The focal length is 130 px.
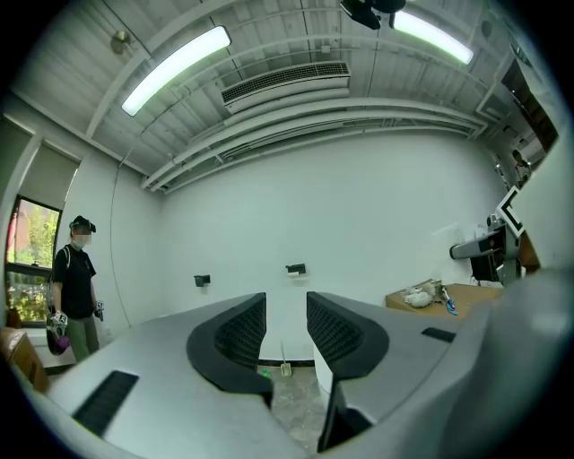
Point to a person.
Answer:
(75,287)

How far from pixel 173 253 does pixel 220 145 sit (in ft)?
5.639

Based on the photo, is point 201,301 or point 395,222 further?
point 201,301

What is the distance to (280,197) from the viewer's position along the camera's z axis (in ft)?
5.009

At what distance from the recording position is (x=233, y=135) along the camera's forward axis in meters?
1.429

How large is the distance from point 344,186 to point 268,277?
1.291 metres

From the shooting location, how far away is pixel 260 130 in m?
1.353

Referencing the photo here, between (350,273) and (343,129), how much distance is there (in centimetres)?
183.3

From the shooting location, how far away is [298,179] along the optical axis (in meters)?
1.532

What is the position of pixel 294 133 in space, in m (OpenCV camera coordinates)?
(0.097, -1.242, 1.561)

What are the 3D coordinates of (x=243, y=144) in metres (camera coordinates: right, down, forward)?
(-0.576, -1.097, 1.578)

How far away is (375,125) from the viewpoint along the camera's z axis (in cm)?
147.9

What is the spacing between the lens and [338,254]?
1.266m

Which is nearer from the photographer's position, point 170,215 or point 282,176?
point 282,176

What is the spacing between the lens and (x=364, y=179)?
4.506ft

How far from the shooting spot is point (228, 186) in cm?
172.9

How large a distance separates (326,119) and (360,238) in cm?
140.3

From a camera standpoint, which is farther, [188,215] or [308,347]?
[188,215]
